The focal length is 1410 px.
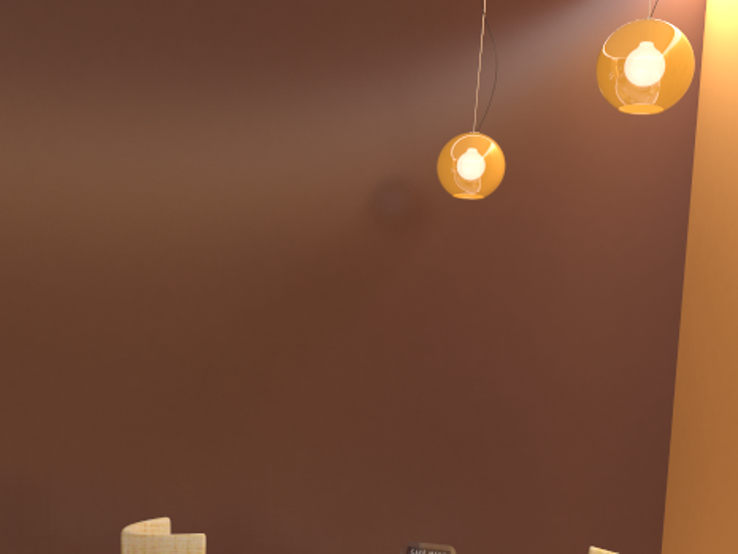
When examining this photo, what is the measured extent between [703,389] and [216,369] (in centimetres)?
231

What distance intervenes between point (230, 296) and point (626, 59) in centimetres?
259

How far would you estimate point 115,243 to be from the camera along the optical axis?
6386 mm

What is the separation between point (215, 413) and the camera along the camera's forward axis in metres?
6.51

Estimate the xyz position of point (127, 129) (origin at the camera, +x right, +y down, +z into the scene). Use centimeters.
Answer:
(-110, -68, 645)

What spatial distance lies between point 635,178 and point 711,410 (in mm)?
1226

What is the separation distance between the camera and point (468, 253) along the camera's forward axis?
274 inches

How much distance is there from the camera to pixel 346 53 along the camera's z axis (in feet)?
22.6

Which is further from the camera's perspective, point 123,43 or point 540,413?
point 540,413

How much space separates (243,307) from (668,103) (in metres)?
2.58

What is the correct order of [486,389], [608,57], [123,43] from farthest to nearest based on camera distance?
1. [486,389]
2. [123,43]
3. [608,57]

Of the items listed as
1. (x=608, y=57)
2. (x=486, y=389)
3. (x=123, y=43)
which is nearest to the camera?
(x=608, y=57)

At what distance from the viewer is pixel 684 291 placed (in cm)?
721

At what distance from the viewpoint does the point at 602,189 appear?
7.18 metres

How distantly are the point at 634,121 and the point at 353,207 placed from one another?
1497 mm

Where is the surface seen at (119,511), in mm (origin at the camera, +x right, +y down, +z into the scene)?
(-1133, 1070, 6298)

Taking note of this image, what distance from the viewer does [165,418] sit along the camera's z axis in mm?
6416

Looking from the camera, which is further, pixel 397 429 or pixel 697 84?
pixel 697 84

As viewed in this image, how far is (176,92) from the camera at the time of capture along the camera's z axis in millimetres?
6561

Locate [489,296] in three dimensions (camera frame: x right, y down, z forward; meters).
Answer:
(0.58, 0.10, 6.98)

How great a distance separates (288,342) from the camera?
262 inches

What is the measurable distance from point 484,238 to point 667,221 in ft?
3.09

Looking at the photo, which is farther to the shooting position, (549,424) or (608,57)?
(549,424)
